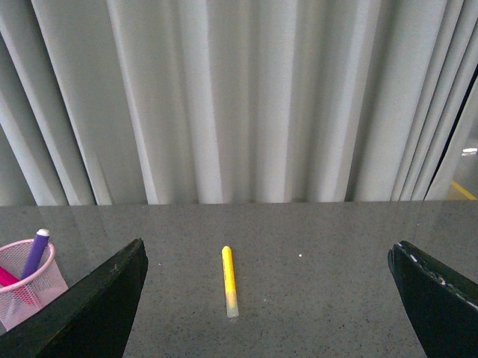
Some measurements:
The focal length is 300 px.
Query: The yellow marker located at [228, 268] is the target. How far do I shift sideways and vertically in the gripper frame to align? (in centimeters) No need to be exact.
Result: left: 3, down: 29
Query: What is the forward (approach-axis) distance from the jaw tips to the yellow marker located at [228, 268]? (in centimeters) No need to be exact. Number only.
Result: 27
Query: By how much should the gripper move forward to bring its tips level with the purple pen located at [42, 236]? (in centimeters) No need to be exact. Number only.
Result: 22
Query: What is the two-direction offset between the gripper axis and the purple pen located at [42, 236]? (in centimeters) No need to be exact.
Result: left: 26, down: 18
